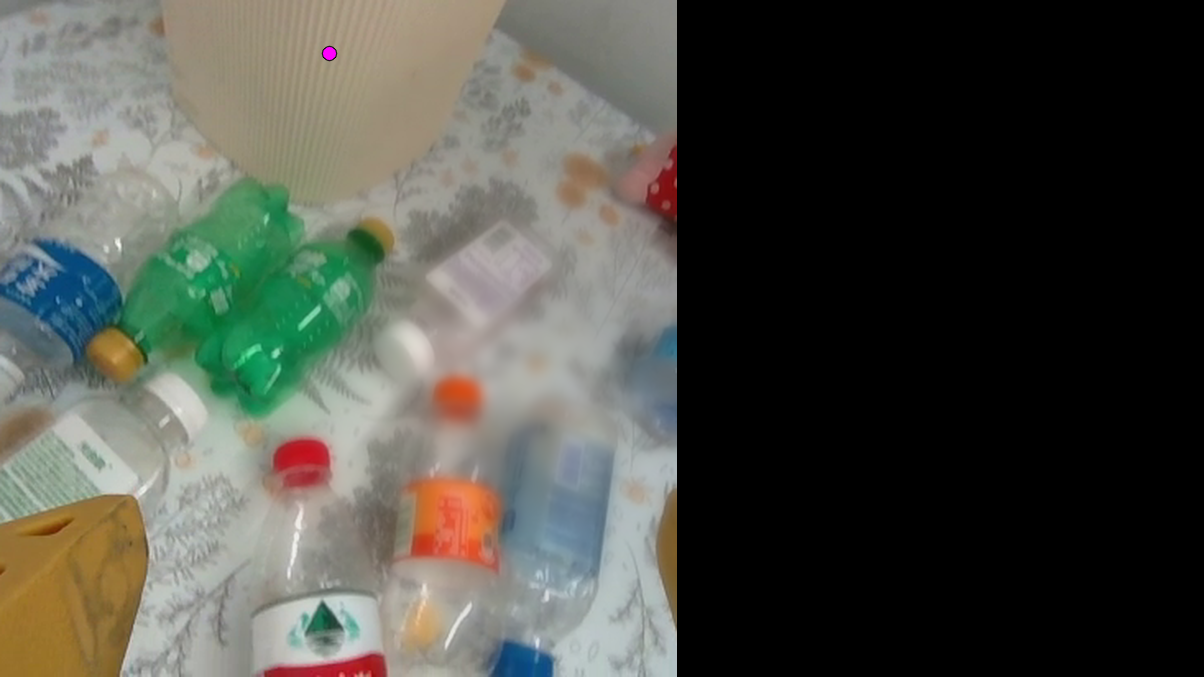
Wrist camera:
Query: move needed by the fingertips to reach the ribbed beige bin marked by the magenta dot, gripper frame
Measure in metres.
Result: Left by 0.041 meters, up by 0.030 meters, forward by 0.339 meters
